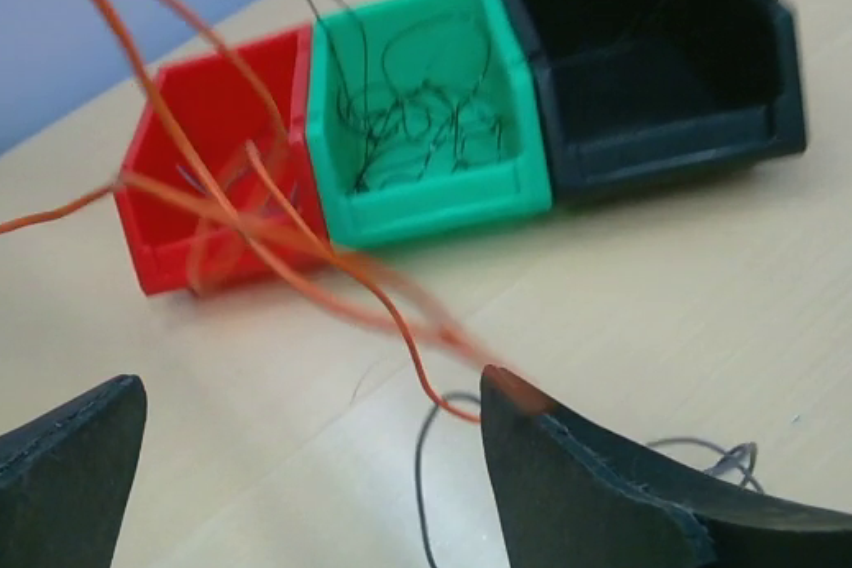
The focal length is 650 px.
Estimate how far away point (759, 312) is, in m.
0.288
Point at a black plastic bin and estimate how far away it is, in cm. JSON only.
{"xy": [664, 58], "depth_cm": 42.0}
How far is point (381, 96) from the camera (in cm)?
45.4
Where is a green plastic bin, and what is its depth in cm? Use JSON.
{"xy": [426, 148], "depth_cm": 42.9}
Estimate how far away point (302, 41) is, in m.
0.422
